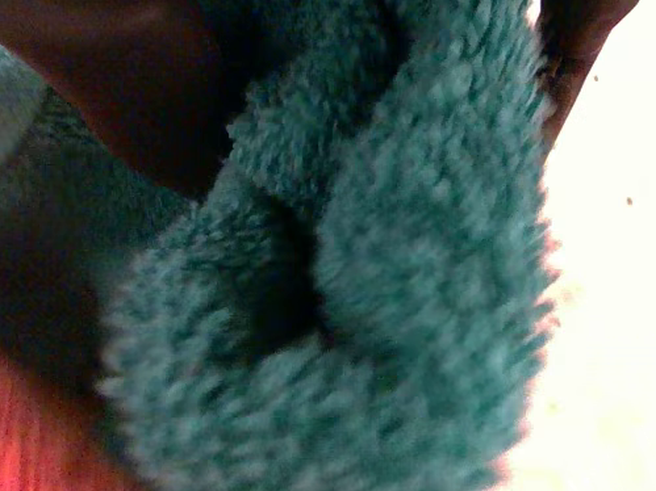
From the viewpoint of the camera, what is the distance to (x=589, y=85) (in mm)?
528

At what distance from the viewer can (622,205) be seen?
510 millimetres

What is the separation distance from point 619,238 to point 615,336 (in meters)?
0.10

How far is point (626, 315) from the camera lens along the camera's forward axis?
0.50 metres

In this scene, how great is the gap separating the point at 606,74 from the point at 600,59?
1.7 cm

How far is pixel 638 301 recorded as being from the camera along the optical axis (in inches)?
19.58

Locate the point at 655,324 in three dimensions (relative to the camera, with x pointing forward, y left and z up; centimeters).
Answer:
(49.3, -31.3, -7.6)

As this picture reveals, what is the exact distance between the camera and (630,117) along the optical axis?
0.52 m

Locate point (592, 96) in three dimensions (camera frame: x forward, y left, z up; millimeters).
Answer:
(527, -274, 155)

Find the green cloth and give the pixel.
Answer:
(412,242)

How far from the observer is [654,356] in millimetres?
490

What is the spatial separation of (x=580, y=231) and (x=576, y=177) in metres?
0.06

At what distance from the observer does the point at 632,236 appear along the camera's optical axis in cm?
50.5

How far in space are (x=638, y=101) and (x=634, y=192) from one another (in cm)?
9.6

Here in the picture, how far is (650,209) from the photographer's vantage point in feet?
1.66
